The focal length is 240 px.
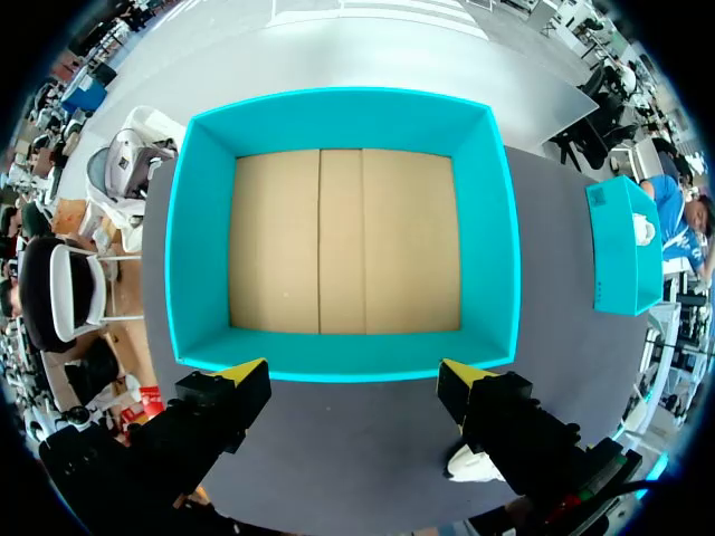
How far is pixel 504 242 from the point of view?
0.715ft

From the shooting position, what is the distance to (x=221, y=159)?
11.19 inches

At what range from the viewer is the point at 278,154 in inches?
12.93

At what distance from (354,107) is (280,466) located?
23.92 inches

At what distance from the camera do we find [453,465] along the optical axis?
30.1 cm

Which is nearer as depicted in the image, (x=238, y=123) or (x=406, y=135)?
(x=238, y=123)

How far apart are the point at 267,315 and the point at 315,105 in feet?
0.956

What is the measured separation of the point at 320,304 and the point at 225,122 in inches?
11.25

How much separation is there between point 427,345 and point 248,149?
1.258ft

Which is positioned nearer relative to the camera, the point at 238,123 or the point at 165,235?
the point at 238,123

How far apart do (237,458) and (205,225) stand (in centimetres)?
46.2

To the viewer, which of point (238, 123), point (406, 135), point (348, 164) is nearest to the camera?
point (238, 123)

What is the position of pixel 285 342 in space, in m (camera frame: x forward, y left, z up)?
(0.288, 0.090, -0.089)

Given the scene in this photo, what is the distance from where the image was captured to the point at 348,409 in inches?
13.32

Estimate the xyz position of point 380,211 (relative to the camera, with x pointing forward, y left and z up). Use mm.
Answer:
(332, -36, 89)

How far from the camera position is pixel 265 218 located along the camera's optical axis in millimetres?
330

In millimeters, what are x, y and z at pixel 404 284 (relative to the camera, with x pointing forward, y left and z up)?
(333, -71, -15)

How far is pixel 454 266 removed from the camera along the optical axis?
335mm

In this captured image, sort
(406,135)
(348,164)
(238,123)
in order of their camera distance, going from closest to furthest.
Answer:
1. (238,123)
2. (406,135)
3. (348,164)

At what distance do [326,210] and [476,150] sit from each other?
22.6 cm

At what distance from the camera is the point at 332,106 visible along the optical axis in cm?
22.4

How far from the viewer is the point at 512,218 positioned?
0.659 ft
